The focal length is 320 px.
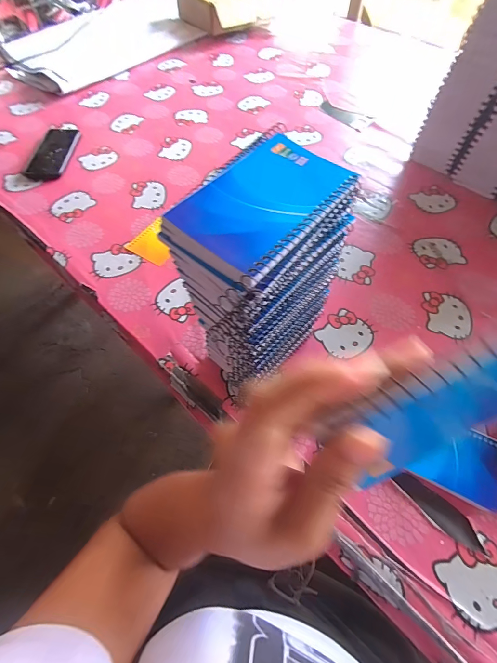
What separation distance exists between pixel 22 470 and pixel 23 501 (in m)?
0.121

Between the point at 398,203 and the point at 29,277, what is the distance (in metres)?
1.610

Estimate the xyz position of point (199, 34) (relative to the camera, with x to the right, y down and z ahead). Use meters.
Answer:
(-0.154, -0.936, 1.000)

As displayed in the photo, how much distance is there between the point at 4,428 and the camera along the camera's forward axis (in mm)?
1248

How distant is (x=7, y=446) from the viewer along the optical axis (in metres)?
1.246

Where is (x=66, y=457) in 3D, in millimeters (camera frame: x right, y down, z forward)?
(-774, 537, 1348)

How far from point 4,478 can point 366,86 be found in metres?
1.803

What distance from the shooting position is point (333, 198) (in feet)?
0.745

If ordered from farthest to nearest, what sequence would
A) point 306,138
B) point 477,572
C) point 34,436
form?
point 34,436
point 306,138
point 477,572

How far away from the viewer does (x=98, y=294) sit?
0.505 metres

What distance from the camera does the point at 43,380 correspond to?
4.397 feet

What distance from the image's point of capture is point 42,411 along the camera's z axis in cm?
131.4

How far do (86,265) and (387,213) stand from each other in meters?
0.553

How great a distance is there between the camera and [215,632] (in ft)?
0.677

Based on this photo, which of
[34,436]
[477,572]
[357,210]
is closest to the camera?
[477,572]

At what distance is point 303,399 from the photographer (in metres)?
0.112

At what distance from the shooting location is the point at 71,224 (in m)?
0.587

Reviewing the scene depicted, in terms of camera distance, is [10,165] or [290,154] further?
[10,165]

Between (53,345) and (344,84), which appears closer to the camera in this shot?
(344,84)

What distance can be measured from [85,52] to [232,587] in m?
1.292

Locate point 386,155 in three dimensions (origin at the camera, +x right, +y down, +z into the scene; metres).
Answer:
(0.308, -0.391, 0.708)

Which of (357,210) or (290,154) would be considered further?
(357,210)

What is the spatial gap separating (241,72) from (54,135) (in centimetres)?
53.5
